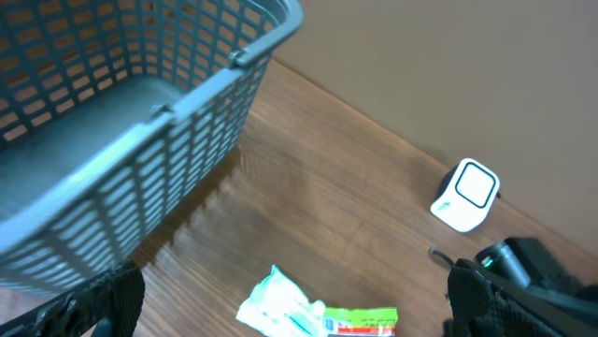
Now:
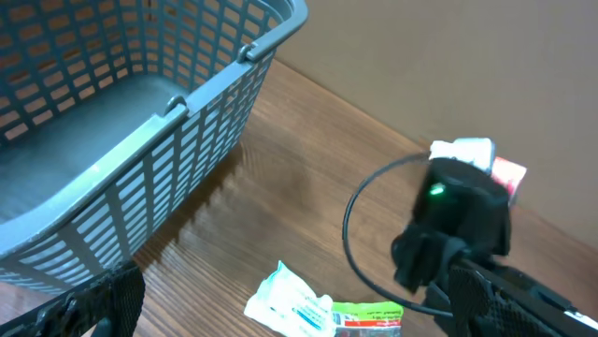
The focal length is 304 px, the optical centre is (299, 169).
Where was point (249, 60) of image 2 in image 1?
[240, 66]
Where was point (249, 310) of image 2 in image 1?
[241, 315]
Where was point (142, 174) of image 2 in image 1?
[130, 180]
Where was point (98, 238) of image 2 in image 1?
[85, 243]
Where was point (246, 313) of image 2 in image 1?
[238, 317]
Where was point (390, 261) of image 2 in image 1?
[386, 267]
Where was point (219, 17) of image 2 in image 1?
[216, 20]
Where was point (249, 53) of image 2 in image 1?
[239, 60]
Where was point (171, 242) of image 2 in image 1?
[166, 245]
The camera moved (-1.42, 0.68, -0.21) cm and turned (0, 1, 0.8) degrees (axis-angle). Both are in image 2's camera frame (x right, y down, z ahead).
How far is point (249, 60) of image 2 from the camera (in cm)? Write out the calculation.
Same point in image 1: (240, 66)
Lens distortion: small
With the camera's turn undone = (240, 66) rotated by (0, -1, -0.8) degrees = (233, 67)
Disparity in x = 233 - 249 = -16 px
Pixels from centre = 233 - 299 = -66 px
Depth = (focal length * move right - pixels from centre * move ahead) / disparity = (304 * (-1.42) - (-66) * (-0.21)) / (-16) = (-431.68 - 13.86) / (-16) = -445.54 / (-16) = 27.8 cm
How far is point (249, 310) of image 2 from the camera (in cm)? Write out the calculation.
Same point in image 1: (241, 315)
Lens distortion: small
With the camera's turn undone = (241, 315) rotated by (0, -1, -0.8) degrees = (238, 316)
Disparity in x = 238 - 249 = -11 px
Pixels from centre = 238 - 299 = -61 px
Depth = (focal length * move right - pixels from centre * move ahead) / disparity = (304 * (-1.42) - (-61) * (-0.21)) / (-11) = (-431.68 - 12.81) / (-11) = -444.49 / (-11) = 40.4 cm
